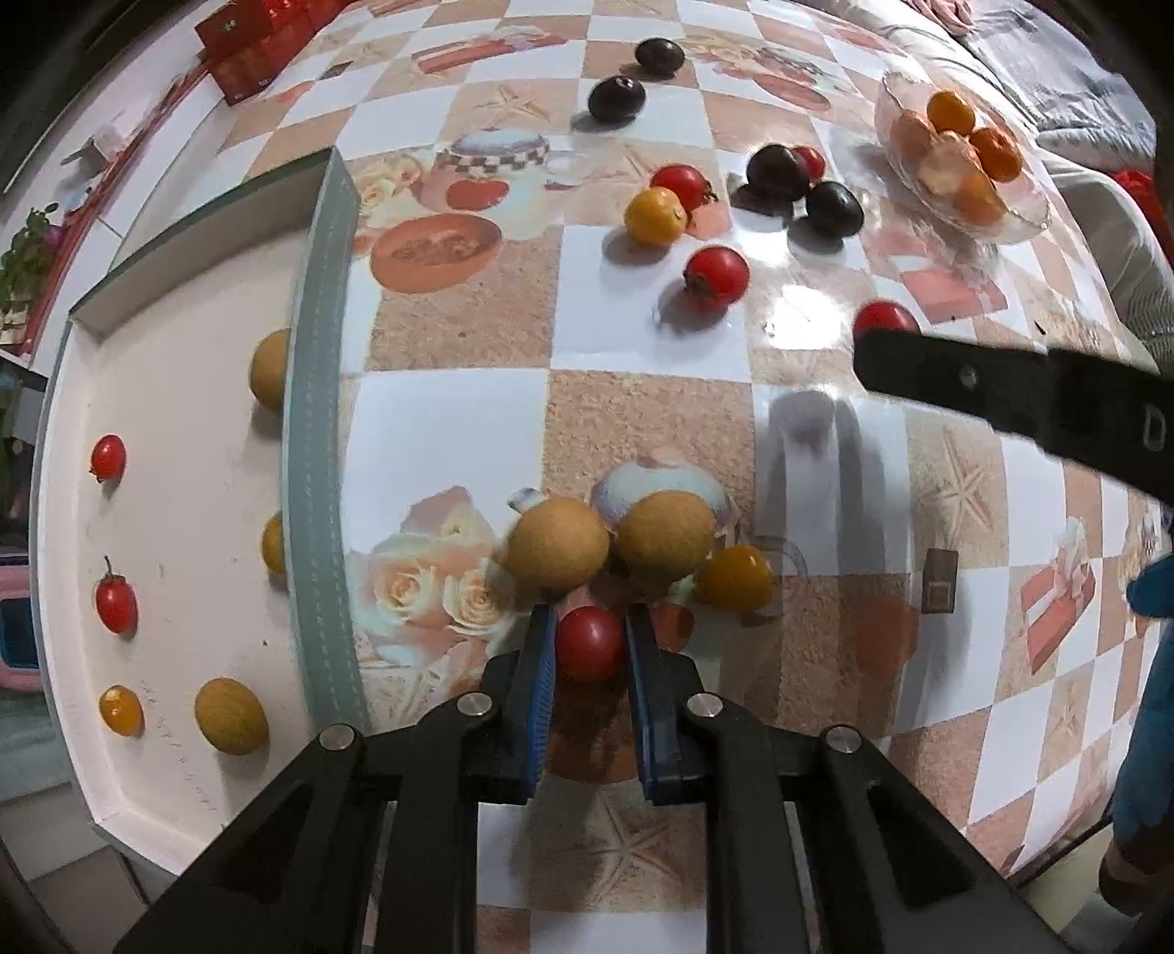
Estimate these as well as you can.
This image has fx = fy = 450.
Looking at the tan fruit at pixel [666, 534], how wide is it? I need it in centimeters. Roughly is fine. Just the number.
3

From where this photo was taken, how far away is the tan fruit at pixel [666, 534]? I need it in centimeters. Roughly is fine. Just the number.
11

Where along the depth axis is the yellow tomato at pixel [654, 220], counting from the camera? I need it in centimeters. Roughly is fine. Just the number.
13

